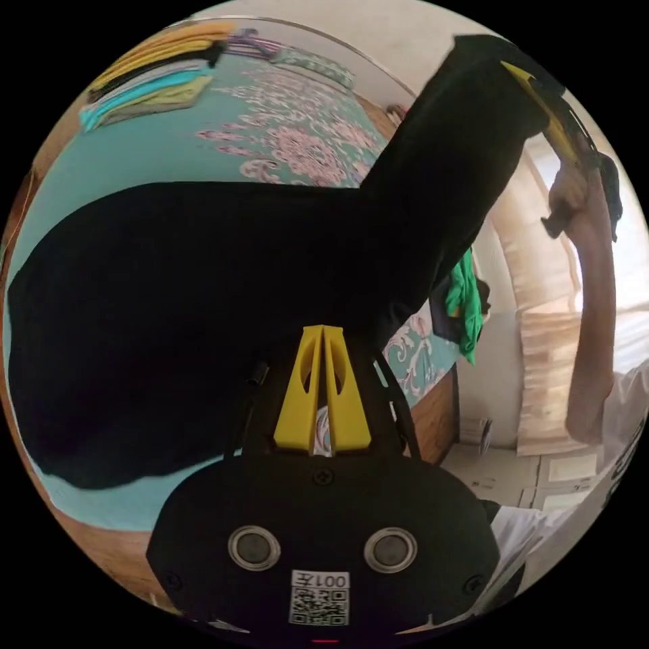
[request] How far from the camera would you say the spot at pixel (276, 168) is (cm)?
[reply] around 24.4 cm
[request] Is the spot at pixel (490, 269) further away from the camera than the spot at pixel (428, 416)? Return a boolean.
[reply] false
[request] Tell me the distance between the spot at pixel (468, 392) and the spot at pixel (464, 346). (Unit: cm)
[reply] around 159.9 cm
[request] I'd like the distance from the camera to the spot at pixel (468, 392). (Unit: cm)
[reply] around 156.6 cm
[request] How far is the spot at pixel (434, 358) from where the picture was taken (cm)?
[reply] around 41.4 cm
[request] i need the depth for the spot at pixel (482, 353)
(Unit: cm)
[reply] around 140.4 cm
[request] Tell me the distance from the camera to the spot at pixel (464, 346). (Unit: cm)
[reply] around 48.6 cm
